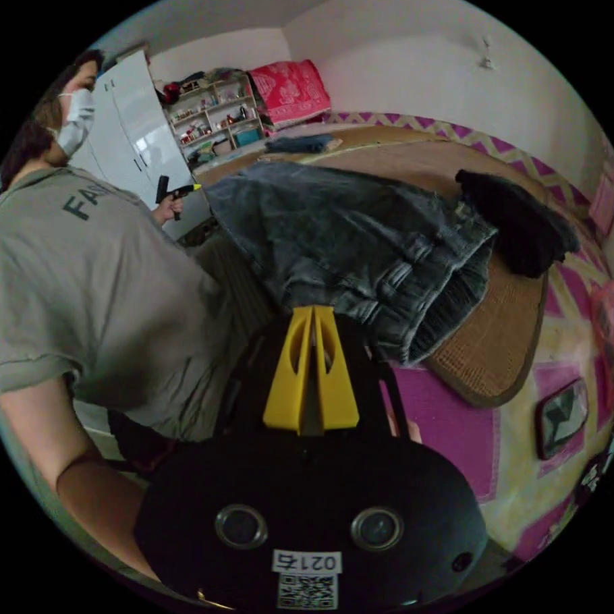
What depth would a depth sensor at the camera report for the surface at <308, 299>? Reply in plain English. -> Somewhere near 30.0 centimetres.
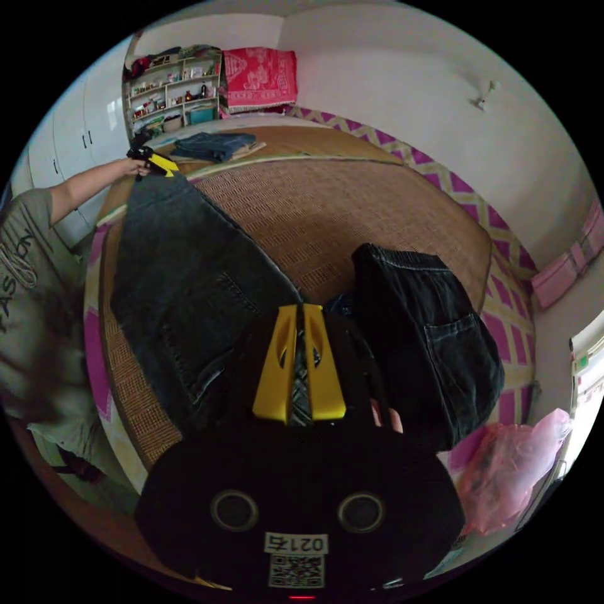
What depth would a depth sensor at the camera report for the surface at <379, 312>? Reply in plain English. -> Somewhere near 26.5 centimetres.
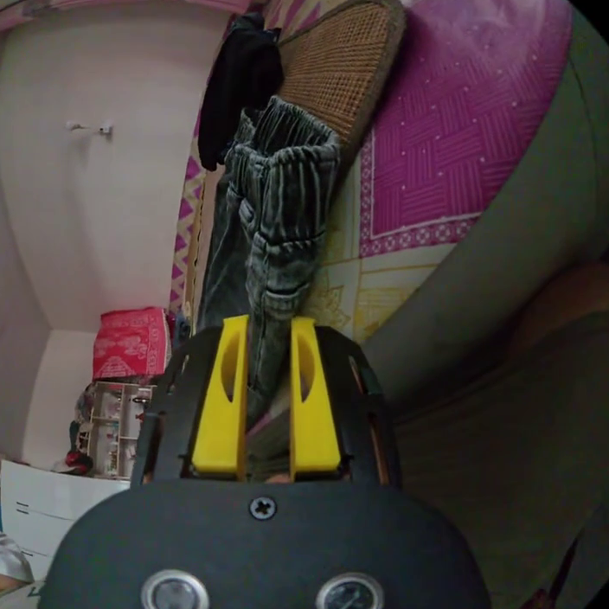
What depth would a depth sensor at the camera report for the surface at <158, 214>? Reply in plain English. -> Somewhere near 205.5 centimetres.
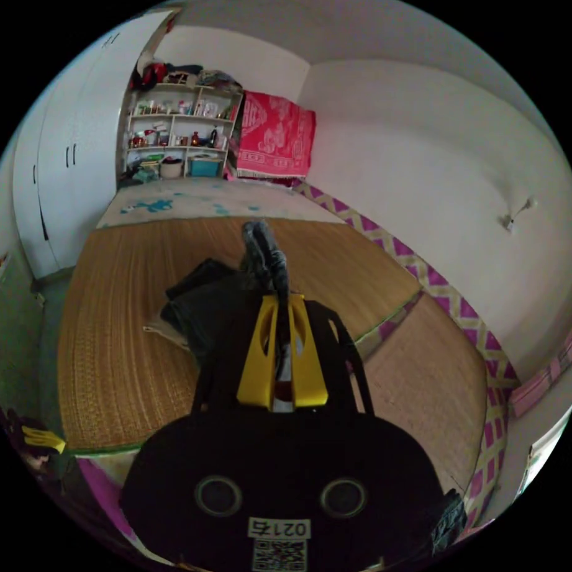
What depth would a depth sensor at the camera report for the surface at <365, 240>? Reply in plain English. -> Somewhere near 160.5 centimetres.
